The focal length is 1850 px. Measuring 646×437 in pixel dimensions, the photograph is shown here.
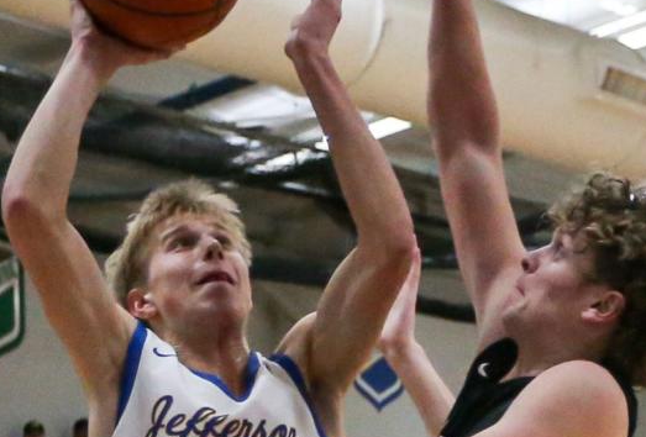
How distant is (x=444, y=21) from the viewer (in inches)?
142

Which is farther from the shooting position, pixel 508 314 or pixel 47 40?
pixel 47 40

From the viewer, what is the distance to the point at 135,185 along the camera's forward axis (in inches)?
468

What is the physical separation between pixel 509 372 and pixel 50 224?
0.81 metres

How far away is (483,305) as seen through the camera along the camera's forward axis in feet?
11.2

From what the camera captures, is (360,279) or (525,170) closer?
(360,279)

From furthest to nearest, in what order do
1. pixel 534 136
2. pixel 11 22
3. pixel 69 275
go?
pixel 11 22, pixel 534 136, pixel 69 275

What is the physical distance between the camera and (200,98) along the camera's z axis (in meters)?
14.5

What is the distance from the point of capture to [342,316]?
11.2 feet

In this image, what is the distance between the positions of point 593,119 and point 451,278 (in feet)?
12.5

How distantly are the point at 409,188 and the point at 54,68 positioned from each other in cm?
317

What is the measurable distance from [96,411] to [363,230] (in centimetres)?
57

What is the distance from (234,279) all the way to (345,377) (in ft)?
0.91

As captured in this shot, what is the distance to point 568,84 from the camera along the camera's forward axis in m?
11.3

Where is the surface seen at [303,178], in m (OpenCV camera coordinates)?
(-0.13, -0.26, 11.95)

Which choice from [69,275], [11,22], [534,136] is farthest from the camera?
[11,22]

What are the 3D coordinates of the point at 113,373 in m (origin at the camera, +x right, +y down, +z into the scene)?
(-0.37, 0.27, 3.23)

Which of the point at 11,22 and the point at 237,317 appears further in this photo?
the point at 11,22

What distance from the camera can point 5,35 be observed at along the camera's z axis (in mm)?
13841

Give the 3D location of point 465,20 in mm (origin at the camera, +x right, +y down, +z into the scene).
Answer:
(277, -387, 3598)

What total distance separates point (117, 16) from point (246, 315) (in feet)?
2.12

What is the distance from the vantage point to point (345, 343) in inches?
135

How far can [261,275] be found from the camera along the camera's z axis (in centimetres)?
1405
